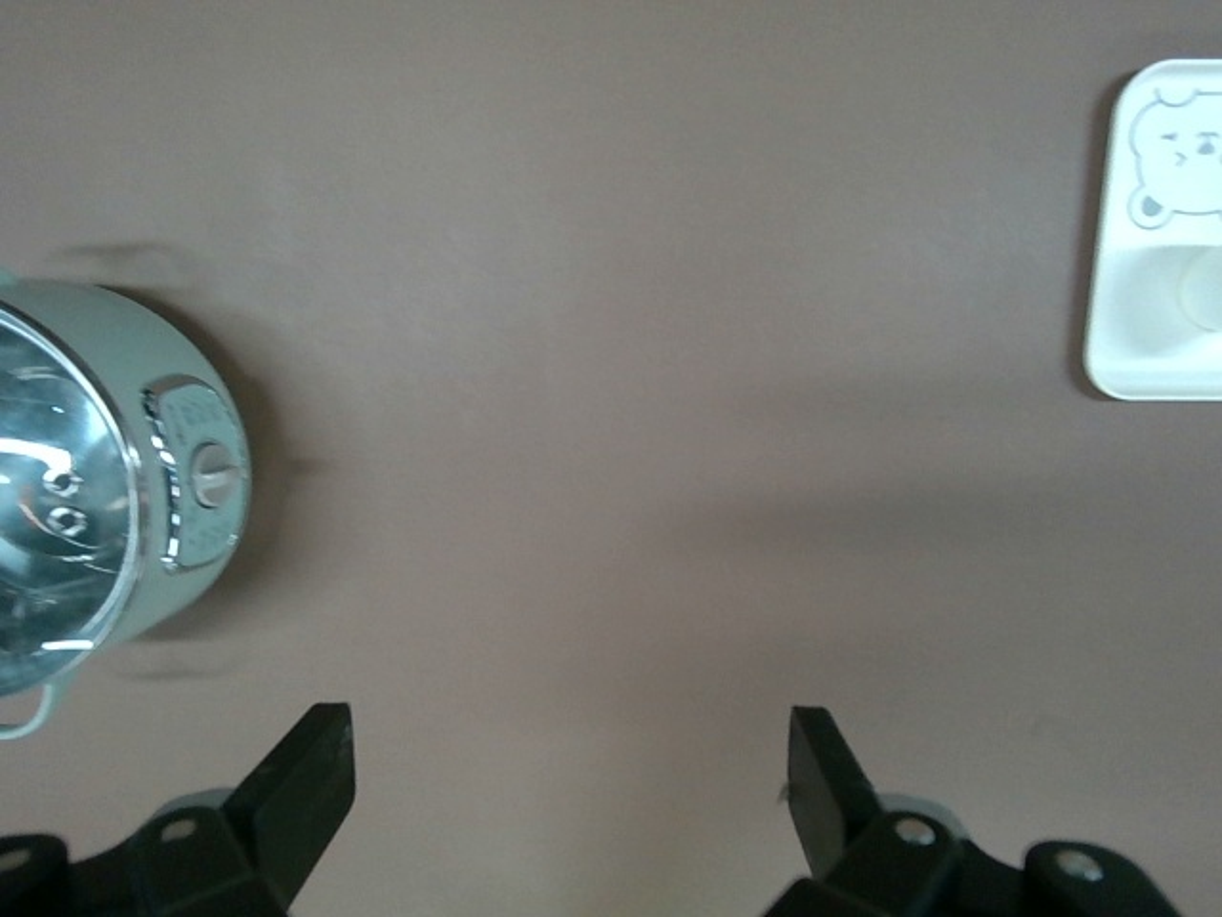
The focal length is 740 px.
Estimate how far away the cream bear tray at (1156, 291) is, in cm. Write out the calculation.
Real size: about 22.0 cm
Opposite edges: (1153, 65), (1153, 398)
Apparent size = 398 - 65 = 333 px
Depth = focal length * real size / apparent size = 740 * 22.0 / 333 = 48.9 cm
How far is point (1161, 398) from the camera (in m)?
0.518
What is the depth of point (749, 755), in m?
0.580
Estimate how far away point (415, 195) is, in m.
0.507
